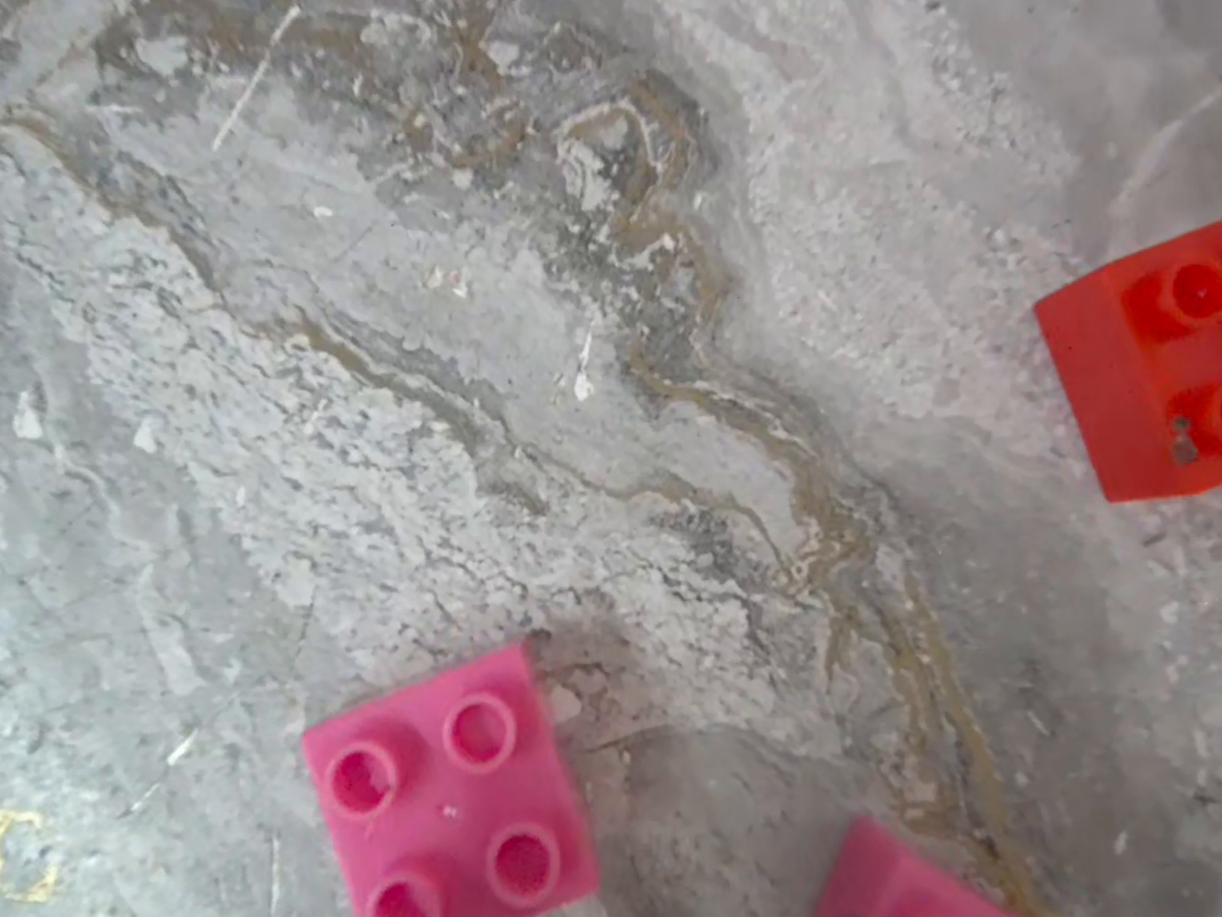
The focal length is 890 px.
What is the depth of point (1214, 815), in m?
0.137
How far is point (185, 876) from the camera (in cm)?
13.8
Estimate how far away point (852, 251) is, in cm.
14.5
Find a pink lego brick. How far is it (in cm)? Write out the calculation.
Location: (448, 793)
Endpoints: (337, 853), (565, 769)
Size in pixels = √((565 − 337)² + (853 − 769)²) = 243 px
Physical size ≈ 3.2 cm
Distance = focal length × physical size ÷ size in pixels = 890 × 3.2 ÷ 243 = 11.7 cm
